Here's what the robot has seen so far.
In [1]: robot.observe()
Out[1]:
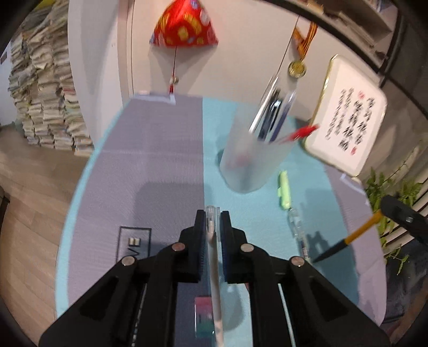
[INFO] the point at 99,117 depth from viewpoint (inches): 20.9
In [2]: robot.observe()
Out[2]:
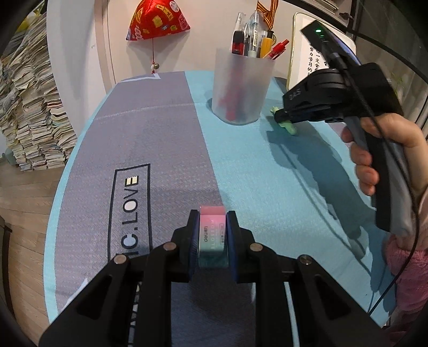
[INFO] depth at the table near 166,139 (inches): 7.1
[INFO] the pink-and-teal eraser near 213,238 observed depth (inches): 4.1
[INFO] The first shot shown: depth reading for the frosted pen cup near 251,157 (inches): 6.6
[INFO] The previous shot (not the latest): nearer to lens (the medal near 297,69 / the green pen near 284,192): green pen
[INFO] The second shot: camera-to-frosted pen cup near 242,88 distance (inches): 6.7
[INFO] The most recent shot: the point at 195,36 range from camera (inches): 16.2
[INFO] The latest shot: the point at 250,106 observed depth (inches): 7.6
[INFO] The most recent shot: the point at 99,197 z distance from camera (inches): 4.9
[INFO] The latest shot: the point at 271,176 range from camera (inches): 6.3
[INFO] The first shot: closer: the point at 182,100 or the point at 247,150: point at 247,150
